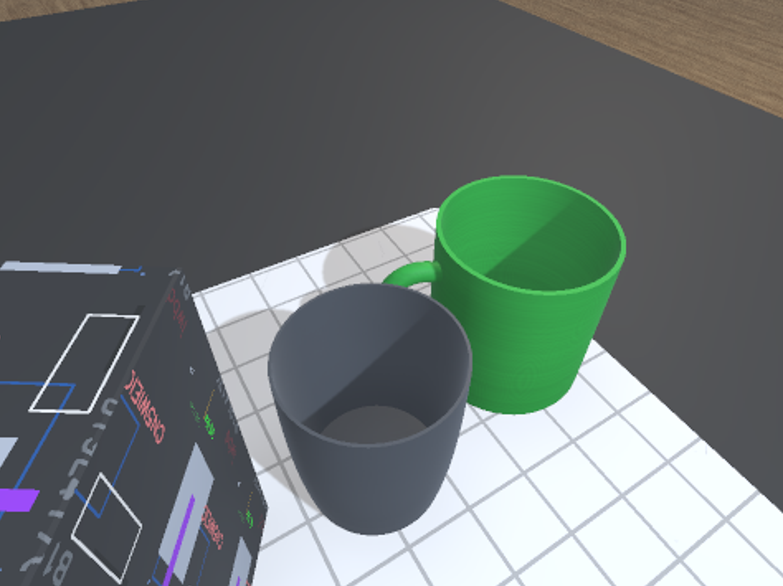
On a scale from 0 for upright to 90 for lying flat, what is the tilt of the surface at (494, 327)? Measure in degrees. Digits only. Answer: 0
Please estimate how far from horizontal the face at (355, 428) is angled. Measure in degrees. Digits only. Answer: 0
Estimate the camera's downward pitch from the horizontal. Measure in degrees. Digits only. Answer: 46
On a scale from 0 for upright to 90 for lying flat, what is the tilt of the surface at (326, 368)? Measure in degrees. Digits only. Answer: 3
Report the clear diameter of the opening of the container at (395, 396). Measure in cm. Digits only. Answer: 7.2
